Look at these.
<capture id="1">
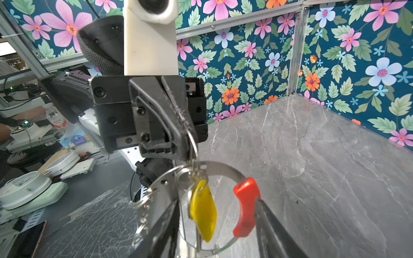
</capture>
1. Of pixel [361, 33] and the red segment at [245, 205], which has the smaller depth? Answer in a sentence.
Looking at pixel [361, 33] and the red segment at [245, 205], what sits nearer the lens is the red segment at [245, 205].
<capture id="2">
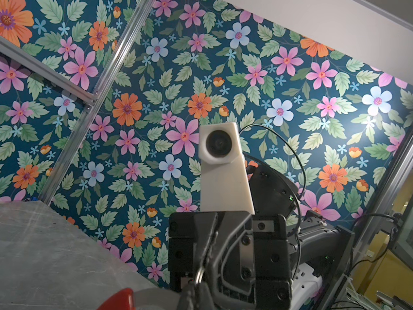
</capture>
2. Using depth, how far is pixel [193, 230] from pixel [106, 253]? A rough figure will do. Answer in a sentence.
Pixel [106, 253] lies at a distance from pixel [193, 230] of about 64cm.
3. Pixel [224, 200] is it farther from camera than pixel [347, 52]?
No.
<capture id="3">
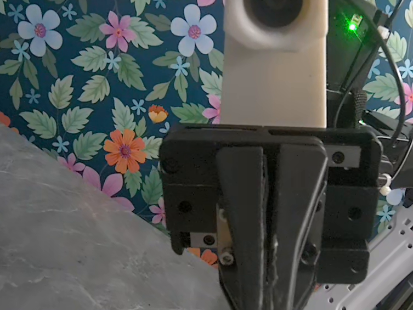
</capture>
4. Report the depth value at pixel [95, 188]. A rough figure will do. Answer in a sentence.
Relative to the camera, pixel [95, 188] sits at a depth of 75cm.
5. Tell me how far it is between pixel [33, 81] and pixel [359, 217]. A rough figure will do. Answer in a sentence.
The straight-line distance between pixel [33, 81] and pixel [359, 217] is 78cm.
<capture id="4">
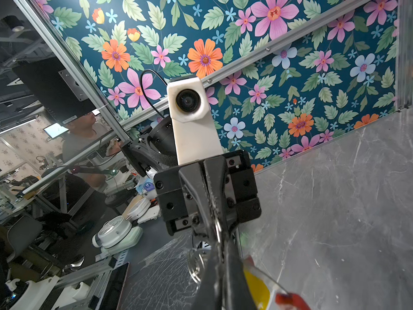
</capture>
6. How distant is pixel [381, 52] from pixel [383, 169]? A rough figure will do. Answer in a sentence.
A straight line from pixel [383, 169] to pixel [381, 52] would be 40cm long.
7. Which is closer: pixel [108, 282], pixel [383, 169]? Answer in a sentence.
For pixel [108, 282] versus pixel [383, 169], closer to the camera is pixel [383, 169].
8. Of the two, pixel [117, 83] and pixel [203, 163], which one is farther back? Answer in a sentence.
Depth comparison of pixel [117, 83] and pixel [203, 163]: the farther is pixel [117, 83].
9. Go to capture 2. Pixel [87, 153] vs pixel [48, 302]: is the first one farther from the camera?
Yes.
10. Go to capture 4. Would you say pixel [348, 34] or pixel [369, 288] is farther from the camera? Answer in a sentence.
Between pixel [348, 34] and pixel [369, 288], the one lying at greater depth is pixel [348, 34].
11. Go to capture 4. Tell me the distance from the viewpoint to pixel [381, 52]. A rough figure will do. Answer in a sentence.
The distance between the lens and pixel [381, 52] is 54cm.
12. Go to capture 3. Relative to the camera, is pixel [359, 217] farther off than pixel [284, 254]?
Yes.
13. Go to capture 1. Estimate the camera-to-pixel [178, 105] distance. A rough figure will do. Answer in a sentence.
The depth of pixel [178, 105] is 9cm.
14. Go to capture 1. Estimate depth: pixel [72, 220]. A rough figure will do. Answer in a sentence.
The estimated depth of pixel [72, 220] from the camera is 45cm.
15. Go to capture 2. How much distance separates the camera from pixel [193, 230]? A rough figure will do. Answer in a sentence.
The range from the camera to pixel [193, 230] is 19cm.
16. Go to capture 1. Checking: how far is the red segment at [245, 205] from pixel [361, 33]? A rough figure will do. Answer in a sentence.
From the red segment at [245, 205] to pixel [361, 33] it is 71cm.
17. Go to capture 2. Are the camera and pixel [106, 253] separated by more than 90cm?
No.
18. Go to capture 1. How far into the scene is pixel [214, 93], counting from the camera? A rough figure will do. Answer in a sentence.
Pixel [214, 93] lies at roughly 73cm from the camera.
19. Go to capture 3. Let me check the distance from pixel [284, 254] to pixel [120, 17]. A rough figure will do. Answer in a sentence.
A string stretched from pixel [284, 254] to pixel [120, 17] would measure 71cm.
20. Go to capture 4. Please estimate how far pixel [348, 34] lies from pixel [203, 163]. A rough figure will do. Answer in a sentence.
The direct distance between pixel [348, 34] and pixel [203, 163] works out to 71cm.
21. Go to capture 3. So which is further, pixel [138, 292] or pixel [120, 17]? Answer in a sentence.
For pixel [138, 292] versus pixel [120, 17], the deeper object is pixel [120, 17].
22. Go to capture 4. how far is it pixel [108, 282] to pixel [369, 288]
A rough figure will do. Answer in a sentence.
As the crow flies, pixel [108, 282] to pixel [369, 288] is 73cm.
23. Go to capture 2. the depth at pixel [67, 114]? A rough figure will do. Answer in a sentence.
Looking through the camera, pixel [67, 114] is about 75cm away.
